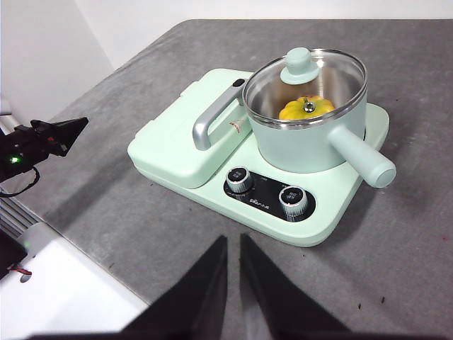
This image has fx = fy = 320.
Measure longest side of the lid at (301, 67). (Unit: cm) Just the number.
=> 15.6
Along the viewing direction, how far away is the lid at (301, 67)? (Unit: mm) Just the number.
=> 387
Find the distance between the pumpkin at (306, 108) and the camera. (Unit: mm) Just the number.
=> 414
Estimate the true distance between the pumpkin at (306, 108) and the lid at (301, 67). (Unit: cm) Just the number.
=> 5.3
